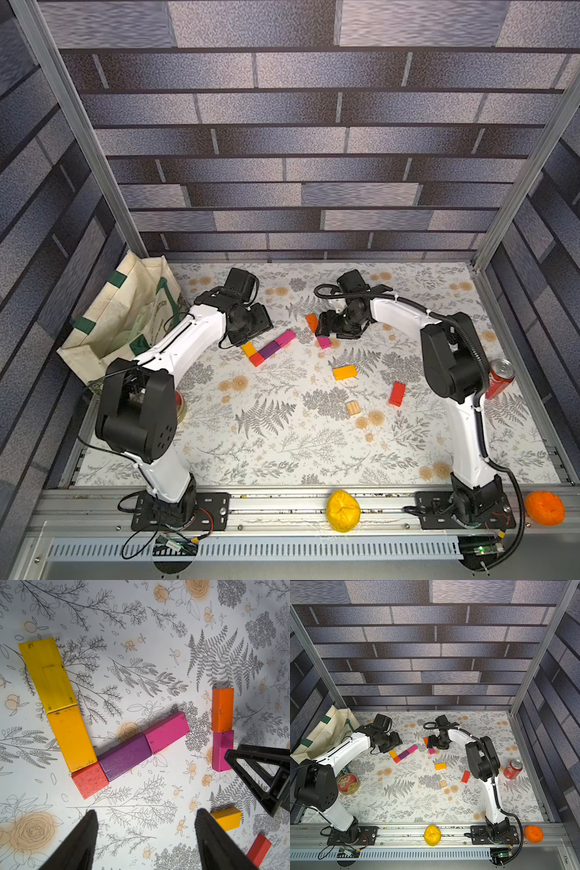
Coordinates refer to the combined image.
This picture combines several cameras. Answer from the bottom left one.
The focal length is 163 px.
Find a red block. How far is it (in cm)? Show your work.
Position in the image: (90, 781)
Edges: (84, 767), (96, 792)
Size in pixels = sqrt((96 - 84)^2 + (792 - 767)^2) = 28 px
Actual size: about 3.0 cm
Distance = focal length * actual size / size in pixels = 163 * 3.0 / 28 = 17.5 cm
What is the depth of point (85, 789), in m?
0.177
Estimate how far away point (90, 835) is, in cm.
8.3
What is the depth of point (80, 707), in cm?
17.7
